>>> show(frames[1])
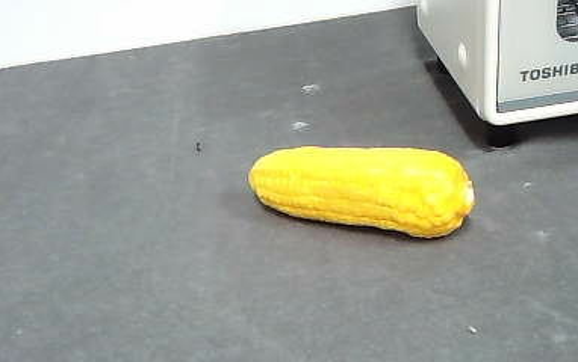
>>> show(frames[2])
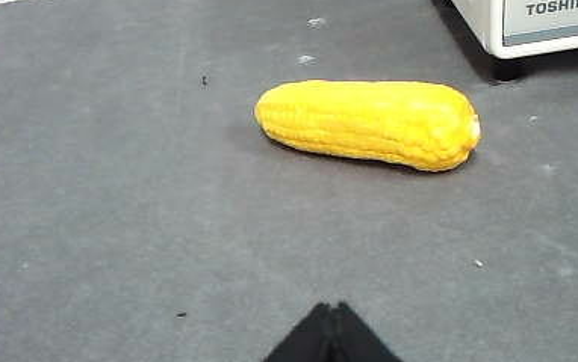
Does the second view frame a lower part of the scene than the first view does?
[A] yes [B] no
[A] yes
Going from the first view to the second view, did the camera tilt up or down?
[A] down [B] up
[A] down
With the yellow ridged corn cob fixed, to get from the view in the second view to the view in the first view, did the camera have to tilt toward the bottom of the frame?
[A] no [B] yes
[A] no
